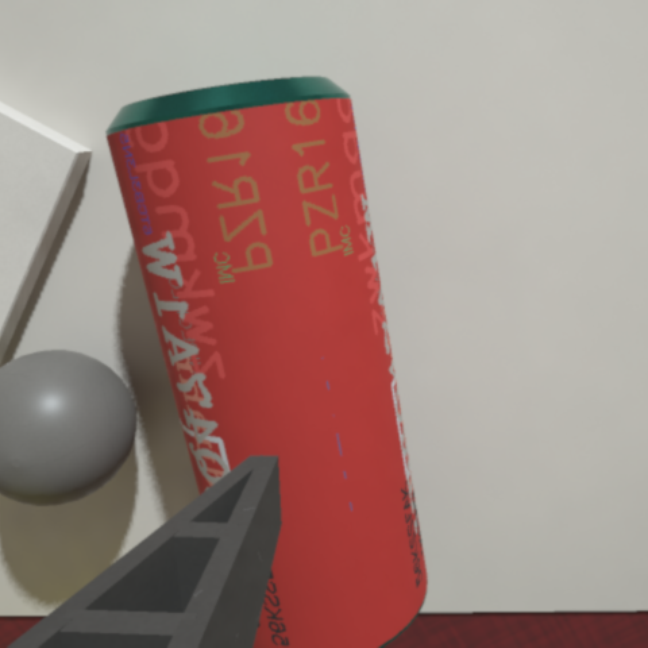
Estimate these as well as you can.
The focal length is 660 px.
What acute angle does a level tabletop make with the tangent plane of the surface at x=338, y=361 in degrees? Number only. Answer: 34
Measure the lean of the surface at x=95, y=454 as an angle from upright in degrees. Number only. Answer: 40
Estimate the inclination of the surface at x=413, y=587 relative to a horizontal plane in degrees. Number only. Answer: 60
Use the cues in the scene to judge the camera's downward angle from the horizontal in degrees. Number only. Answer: 74
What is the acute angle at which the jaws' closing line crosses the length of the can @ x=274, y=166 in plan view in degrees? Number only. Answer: 80
